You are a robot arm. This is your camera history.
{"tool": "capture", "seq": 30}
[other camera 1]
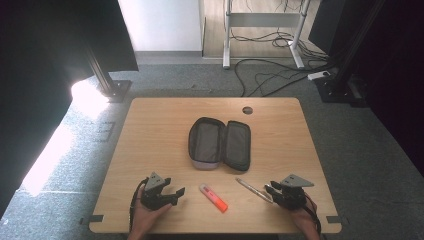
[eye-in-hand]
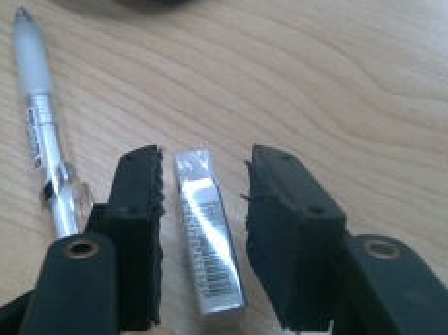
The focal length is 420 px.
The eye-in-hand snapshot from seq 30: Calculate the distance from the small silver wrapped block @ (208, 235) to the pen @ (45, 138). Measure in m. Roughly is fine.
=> 0.06
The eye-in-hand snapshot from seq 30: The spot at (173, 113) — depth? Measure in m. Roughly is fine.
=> 0.14
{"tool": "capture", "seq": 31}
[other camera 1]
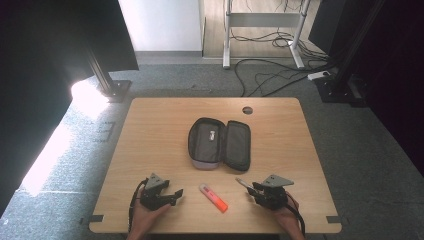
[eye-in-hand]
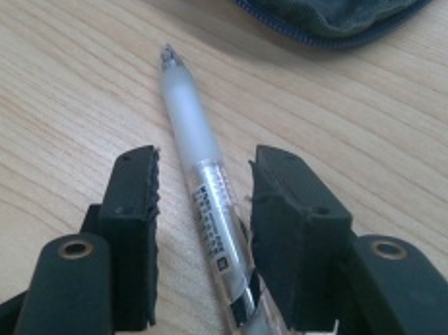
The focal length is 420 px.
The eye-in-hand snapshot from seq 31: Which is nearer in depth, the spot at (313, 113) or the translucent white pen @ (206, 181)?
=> translucent white pen @ (206, 181)
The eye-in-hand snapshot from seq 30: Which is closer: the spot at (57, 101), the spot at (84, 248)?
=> spot at (84, 248)
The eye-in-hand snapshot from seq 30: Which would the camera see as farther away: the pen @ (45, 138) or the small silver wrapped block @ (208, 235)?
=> pen
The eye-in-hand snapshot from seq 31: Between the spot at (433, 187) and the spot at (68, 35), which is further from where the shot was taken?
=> spot at (68, 35)
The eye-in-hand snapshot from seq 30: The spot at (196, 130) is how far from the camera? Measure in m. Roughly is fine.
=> 0.14
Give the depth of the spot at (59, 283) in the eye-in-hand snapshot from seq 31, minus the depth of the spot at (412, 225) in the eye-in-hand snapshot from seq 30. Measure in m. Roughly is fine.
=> -0.07
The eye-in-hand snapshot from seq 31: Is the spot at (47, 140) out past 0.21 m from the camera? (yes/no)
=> no
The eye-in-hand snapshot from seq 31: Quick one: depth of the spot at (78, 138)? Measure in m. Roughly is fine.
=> 0.13
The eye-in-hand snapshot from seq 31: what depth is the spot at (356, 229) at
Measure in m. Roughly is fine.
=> 0.12
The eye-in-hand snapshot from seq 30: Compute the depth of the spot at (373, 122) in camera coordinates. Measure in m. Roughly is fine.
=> 0.15
